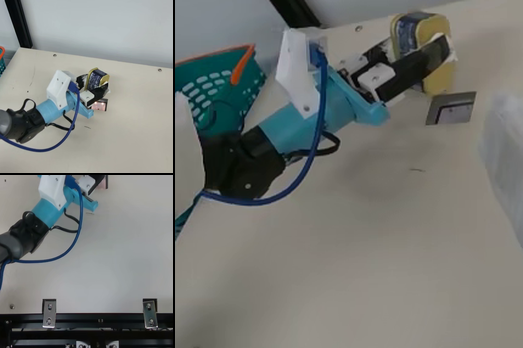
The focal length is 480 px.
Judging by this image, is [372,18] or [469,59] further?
[372,18]

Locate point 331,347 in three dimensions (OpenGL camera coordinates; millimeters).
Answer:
(-18, -177, -510)

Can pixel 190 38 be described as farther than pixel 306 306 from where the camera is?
Yes

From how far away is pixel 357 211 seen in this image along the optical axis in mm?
594

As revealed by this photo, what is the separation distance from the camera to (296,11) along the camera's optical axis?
0.886m

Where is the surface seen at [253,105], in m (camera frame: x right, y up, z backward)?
(-0.171, 0.124, -0.859)

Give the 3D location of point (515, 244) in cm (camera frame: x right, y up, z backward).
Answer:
(16.3, -6.9, -46.9)

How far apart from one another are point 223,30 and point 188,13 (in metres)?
0.085

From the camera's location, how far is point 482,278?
46.8 centimetres

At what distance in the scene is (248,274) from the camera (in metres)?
0.626

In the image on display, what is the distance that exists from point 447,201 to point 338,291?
15.7 cm

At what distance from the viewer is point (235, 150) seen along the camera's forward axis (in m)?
0.462

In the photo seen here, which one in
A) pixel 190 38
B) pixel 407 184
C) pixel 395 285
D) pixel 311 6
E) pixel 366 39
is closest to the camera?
pixel 395 285

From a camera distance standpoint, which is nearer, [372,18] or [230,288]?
[230,288]

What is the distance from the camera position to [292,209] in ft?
2.140

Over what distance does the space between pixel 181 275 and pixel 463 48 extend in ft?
1.676

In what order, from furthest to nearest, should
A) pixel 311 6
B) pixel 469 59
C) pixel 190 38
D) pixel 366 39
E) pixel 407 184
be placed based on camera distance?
pixel 190 38
pixel 311 6
pixel 366 39
pixel 469 59
pixel 407 184

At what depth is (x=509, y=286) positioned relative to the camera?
1.476 feet

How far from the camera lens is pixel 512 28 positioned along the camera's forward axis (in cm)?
63.4

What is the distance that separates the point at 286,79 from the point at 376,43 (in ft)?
1.216

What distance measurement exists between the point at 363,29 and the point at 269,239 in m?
0.400

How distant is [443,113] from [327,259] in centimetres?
23.4

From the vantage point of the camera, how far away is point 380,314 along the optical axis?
502mm
